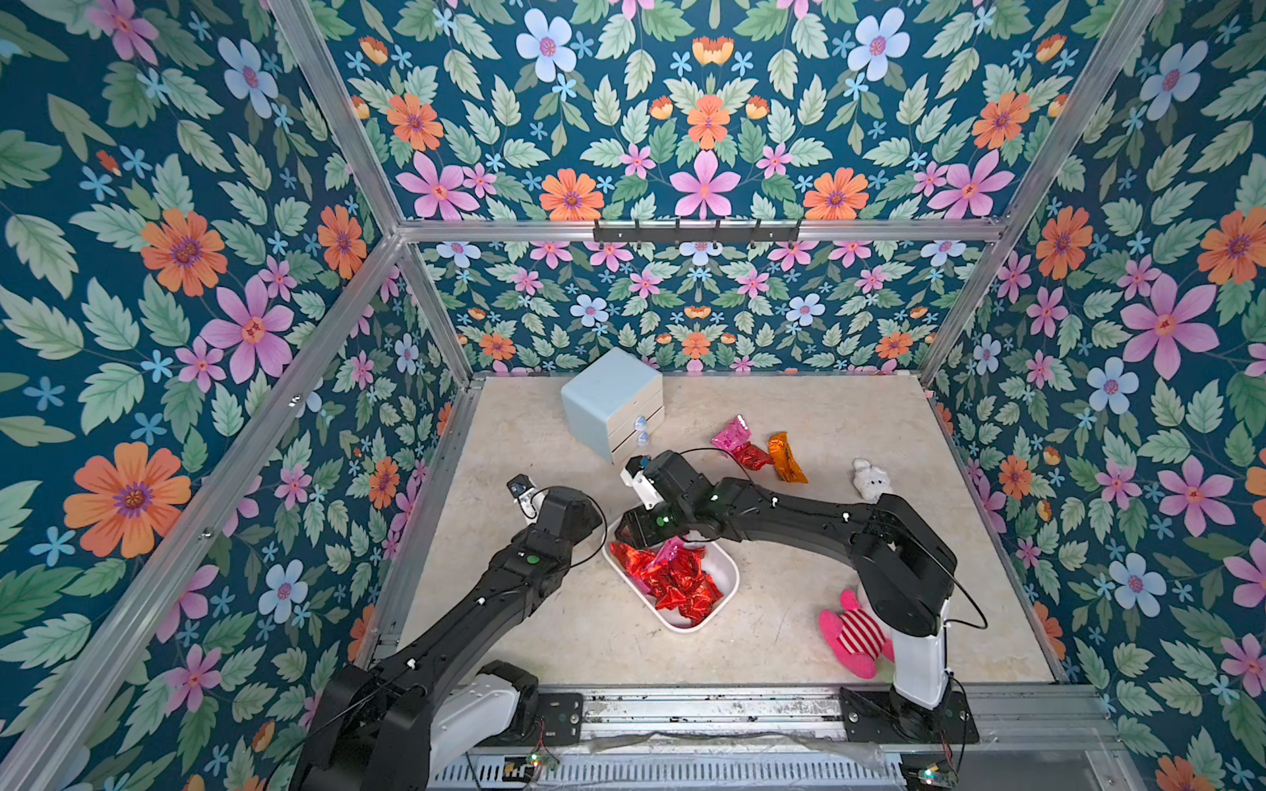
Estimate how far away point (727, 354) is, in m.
1.223
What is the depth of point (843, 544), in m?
0.517
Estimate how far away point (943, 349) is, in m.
1.174
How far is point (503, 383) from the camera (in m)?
1.223
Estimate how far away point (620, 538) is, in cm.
83.2
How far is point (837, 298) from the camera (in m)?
1.095
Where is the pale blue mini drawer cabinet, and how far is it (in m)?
(616, 401), 0.969 m
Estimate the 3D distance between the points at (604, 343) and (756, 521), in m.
0.719
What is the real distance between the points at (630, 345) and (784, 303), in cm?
38.0
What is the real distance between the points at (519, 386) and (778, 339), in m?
0.656
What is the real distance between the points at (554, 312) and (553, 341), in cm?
8.8
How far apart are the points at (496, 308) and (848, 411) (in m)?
0.858
